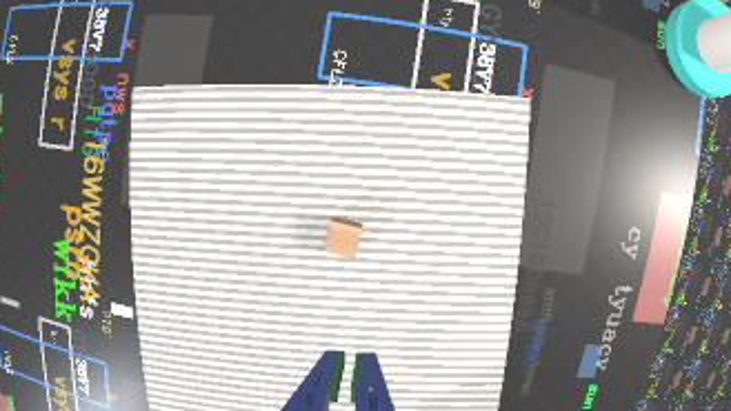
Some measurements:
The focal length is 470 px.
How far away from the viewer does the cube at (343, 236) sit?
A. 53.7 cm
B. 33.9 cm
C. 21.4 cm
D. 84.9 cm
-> B.
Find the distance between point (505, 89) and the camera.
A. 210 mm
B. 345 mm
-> B.
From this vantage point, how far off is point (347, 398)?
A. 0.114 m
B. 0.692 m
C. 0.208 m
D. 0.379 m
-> D.
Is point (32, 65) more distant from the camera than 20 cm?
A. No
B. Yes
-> B.
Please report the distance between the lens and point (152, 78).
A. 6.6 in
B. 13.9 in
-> B.
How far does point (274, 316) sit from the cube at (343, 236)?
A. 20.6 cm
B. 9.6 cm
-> B.
